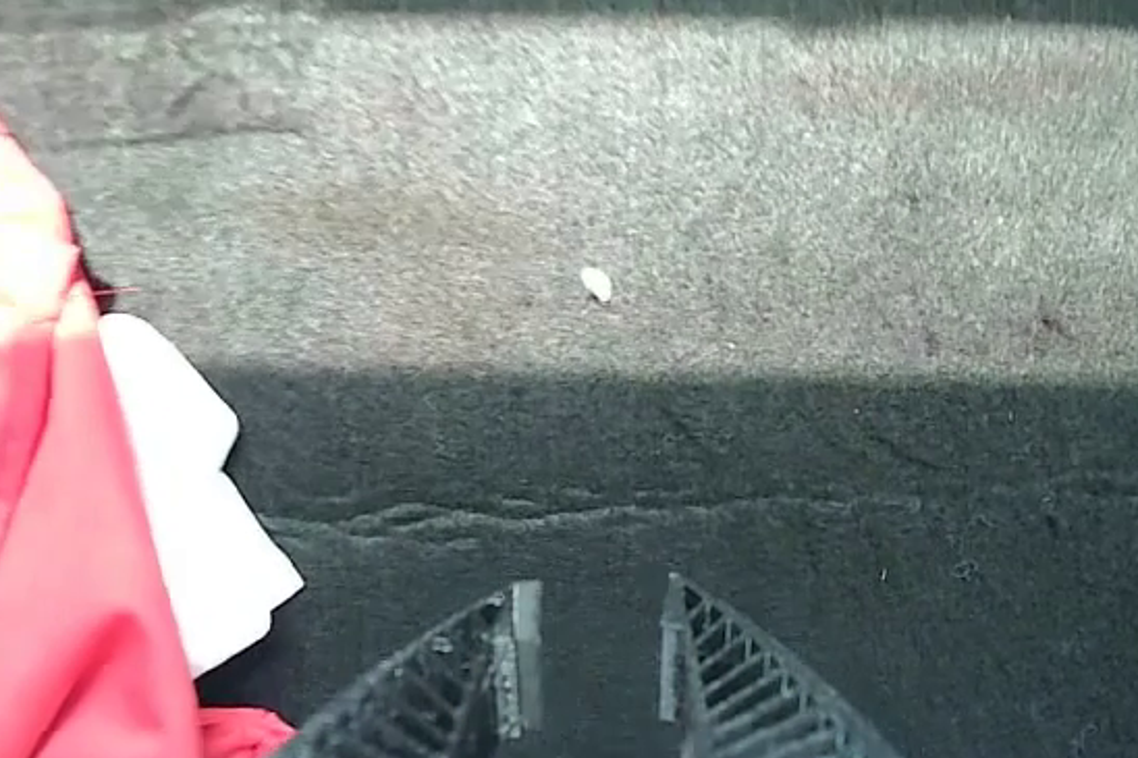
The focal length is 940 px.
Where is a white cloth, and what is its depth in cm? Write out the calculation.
Pixel: (179, 499)
Opposite edges: (161, 335), (252, 644)
Size in the image = √((252 - 161)² + (644 - 335)²) = 322 px
True size ≈ 8.7 cm
Depth = focal length · true size / size in the image = 940 · 8.7 / 322 = 25.4 cm
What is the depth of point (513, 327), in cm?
26.4
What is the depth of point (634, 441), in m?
0.269
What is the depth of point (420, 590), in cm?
26.8
